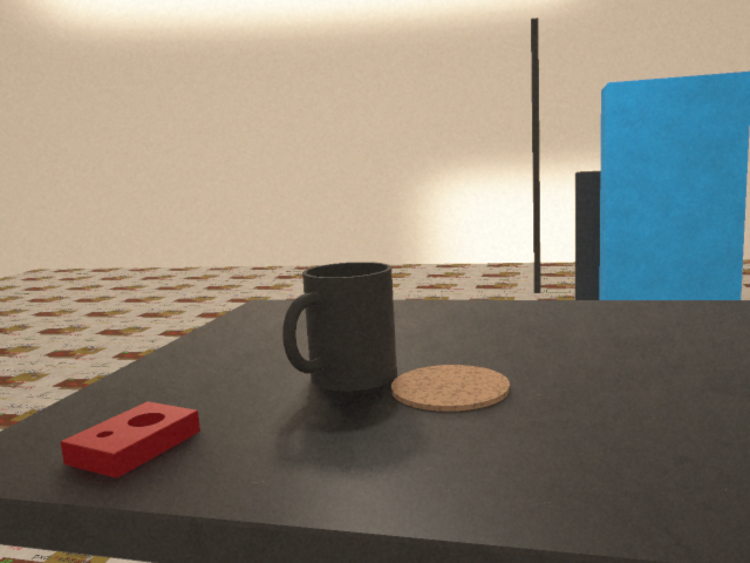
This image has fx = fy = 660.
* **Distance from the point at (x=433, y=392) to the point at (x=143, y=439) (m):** 0.203
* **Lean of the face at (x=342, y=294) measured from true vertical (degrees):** 0
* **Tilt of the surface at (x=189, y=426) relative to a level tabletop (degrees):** 90
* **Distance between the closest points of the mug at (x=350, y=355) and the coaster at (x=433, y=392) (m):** 0.005
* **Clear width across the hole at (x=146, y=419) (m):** 0.024
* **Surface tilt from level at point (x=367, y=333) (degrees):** 90
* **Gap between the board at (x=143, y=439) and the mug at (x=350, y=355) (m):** 0.075
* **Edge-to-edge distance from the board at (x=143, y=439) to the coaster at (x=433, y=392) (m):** 0.141
